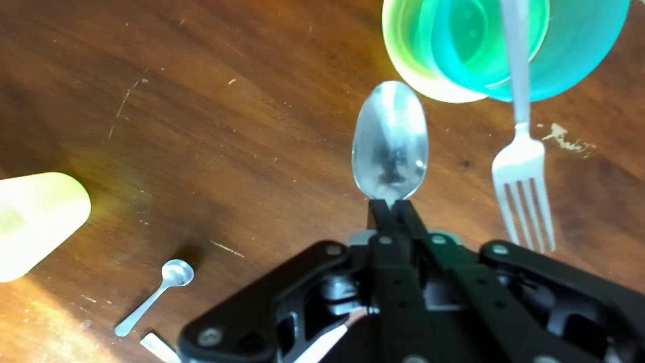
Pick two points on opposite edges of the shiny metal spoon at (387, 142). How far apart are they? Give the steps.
True span ≈ 3.3 cm
Edges: (353, 140), (427, 145)
Span in the image = √((427 - 353)² + (145 - 140)²) = 74 px
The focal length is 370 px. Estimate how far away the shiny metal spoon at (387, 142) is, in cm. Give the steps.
Depth = focal length · true span / span in the image = 370 · 3.3 / 74 = 16.5 cm
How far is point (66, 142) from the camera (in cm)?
34.1
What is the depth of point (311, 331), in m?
0.11
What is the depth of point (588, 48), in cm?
19.3
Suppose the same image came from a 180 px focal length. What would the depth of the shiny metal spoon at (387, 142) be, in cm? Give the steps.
Depth = focal length · true span / span in the image = 180 · 3.3 / 74 = 8.0 cm
